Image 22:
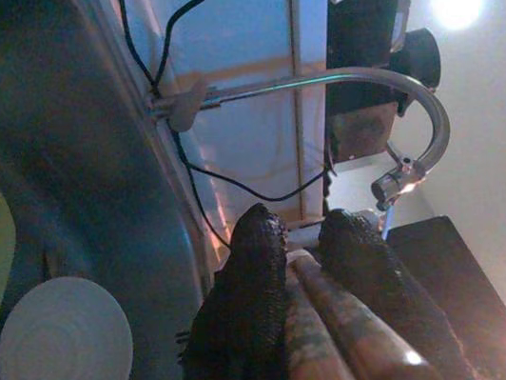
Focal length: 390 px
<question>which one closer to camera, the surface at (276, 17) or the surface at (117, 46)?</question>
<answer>The surface at (117, 46).</answer>
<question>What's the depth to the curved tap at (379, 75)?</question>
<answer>46.9 centimetres.</answer>
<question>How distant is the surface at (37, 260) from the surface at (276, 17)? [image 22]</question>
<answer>39.1 centimetres.</answer>
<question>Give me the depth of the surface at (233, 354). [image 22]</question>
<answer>6.0 centimetres.</answer>
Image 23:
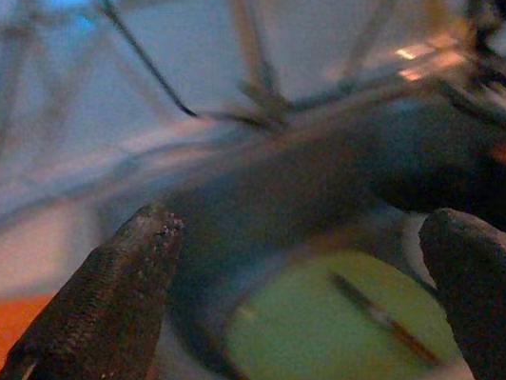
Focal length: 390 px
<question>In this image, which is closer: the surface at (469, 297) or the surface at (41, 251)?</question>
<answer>The surface at (469, 297).</answer>
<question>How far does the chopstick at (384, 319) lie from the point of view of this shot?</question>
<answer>39.2 centimetres.</answer>
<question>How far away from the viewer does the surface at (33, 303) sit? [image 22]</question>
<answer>40.3 centimetres.</answer>
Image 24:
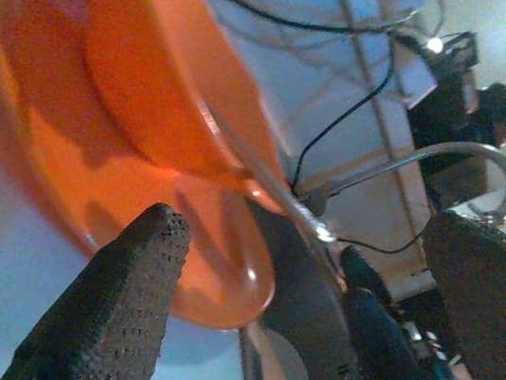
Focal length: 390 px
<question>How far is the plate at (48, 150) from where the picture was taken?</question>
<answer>13.0 centimetres.</answer>
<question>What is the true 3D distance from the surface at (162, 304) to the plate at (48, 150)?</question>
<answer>7.7 centimetres.</answer>
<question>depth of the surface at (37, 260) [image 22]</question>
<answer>44.5 centimetres.</answer>
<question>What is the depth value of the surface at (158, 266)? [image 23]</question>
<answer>8.6 centimetres.</answer>
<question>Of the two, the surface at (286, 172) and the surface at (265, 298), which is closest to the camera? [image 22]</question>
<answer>The surface at (265, 298).</answer>
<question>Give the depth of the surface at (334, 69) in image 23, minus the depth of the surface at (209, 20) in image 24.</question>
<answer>31.4 centimetres.</answer>
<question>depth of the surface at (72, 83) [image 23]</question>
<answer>44.8 centimetres.</answer>
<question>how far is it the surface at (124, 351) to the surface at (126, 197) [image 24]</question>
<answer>11.3 centimetres.</answer>
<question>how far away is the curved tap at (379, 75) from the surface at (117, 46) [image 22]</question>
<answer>30.2 centimetres.</answer>
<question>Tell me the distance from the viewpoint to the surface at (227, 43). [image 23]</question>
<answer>50.1 centimetres.</answer>
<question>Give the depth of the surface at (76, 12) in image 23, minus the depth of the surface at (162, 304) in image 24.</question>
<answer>33.7 centimetres.</answer>
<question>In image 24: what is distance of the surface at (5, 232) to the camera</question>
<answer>11.5 centimetres.</answer>
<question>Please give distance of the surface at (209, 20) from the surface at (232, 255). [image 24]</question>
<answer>16.8 centimetres.</answer>
